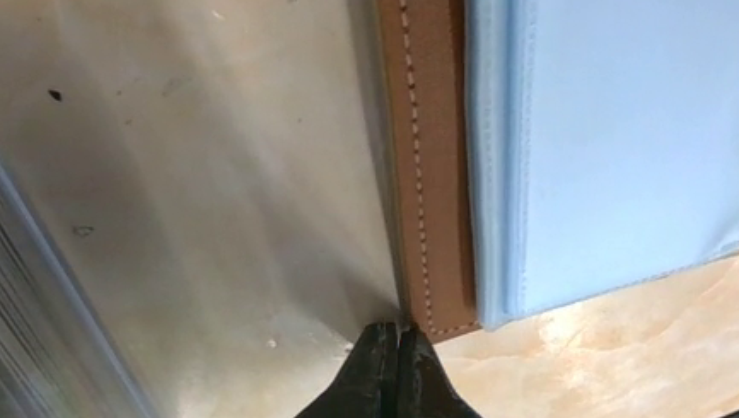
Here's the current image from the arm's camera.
Question: please estimate depth for the spot at column 606, row 67
Use inches. Roughly is fine.
Answer: It's 5 inches away.

Question: The spot at column 192, row 16 and the spot at column 98, row 319: which one is nearer to the camera?
Answer: The spot at column 192, row 16 sits closer.

Question: please estimate depth for the spot at column 709, row 214
Use inches. Roughly is fine.
Answer: 6 inches.

Question: Which is at a greater distance from the camera, the spot at column 659, row 386 or the spot at column 21, row 268?
Answer: It's the spot at column 659, row 386.

Question: Please determine how far apart the spot at column 192, row 16 and the spot at column 709, row 214 are. Use inches. Roughly is fine.
Answer: Looks like 4 inches.

Question: Check: the spot at column 349, row 125 nearer than 3 inches to camera? True or false?
Answer: false

Question: need distance the spot at column 349, row 125 to the spot at column 21, row 268
Use inches. Roughly is fine.
Answer: About 2 inches.

Question: How far from the spot at column 98, row 319 is the spot at column 659, row 386 in inches? Roughly is fine.
Answer: The distance is about 5 inches.

